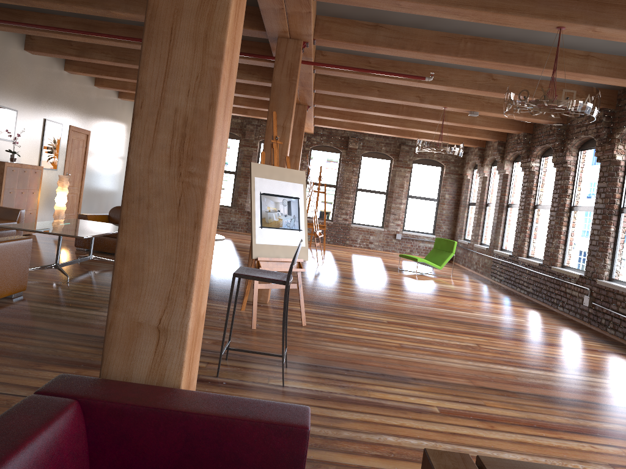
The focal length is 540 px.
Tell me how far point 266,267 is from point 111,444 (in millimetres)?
3606

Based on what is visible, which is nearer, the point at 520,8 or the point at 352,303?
the point at 520,8

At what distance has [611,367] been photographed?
544 cm

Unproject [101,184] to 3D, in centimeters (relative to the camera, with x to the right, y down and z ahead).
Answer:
(-518, -62, 1328)

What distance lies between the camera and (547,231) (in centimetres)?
946

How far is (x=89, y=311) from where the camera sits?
4.92 metres

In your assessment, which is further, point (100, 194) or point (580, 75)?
point (100, 194)

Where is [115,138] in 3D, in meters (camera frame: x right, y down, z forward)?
(-5.02, -1.81, 13.79)

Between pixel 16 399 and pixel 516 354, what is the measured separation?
448 centimetres

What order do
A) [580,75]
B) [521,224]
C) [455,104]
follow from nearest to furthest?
[580,75] < [455,104] < [521,224]

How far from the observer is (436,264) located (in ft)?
37.6

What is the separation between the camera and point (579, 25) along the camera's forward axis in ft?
15.7

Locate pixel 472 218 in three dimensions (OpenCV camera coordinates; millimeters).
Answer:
(4284, 253, 14512)

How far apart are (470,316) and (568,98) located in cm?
365

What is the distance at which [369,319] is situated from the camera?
6195 millimetres

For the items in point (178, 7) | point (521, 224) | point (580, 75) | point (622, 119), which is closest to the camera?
point (178, 7)

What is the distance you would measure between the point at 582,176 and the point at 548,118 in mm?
4181

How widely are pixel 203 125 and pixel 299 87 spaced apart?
7.34 meters

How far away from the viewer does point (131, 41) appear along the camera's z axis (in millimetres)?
7696

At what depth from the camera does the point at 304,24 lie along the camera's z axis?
5670 millimetres

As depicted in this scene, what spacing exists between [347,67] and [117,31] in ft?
11.0

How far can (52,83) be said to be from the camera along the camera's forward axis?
33.7 ft

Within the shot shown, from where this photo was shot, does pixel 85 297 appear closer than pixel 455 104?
Yes
